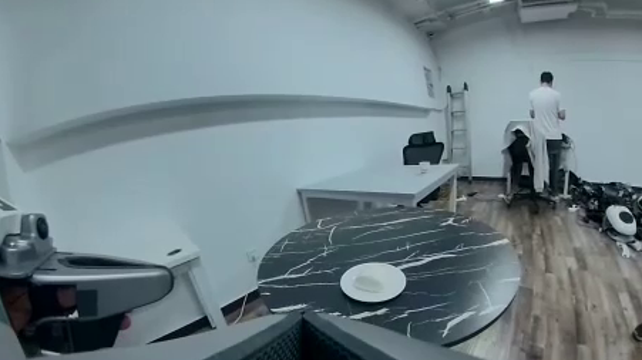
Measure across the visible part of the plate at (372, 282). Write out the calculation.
Actual size: about 15.4 cm
Edges: (340, 283), (406, 283)
Apparent size = 406 - 340 = 66 px
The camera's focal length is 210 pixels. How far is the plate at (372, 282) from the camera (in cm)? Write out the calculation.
Depth = focal length * actual size / apparent size = 210 * 15.4 / 66 = 49.0 cm
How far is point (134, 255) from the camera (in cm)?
82.6
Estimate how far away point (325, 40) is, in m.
1.708
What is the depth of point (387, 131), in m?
2.540
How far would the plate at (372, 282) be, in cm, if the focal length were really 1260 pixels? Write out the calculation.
Depth = focal length * actual size / apparent size = 1260 * 15.4 / 66 = 294.0 cm
